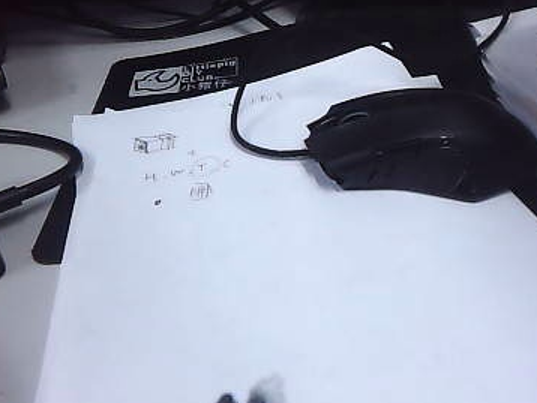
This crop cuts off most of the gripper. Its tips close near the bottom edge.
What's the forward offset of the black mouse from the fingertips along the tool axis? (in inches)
Roughly 9.0 in
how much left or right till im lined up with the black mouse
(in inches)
Right 2.8 in
